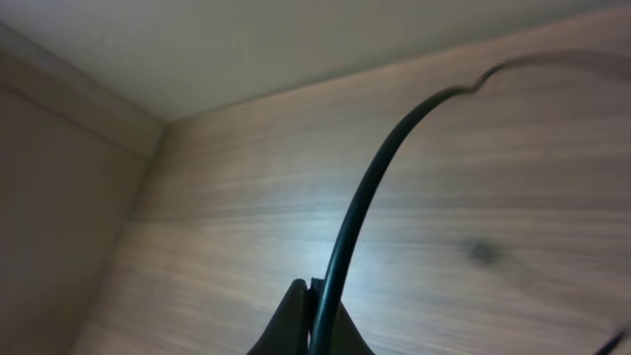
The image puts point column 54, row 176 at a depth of 666mm.
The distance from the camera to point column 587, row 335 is 248mm.
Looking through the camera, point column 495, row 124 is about 357mm away.
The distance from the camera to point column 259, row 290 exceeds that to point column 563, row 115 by 130mm.
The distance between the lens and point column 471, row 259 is 316mm.
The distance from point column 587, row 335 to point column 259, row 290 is 355mm.
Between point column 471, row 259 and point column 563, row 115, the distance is 174mm.
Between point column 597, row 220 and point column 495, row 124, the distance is 134mm.
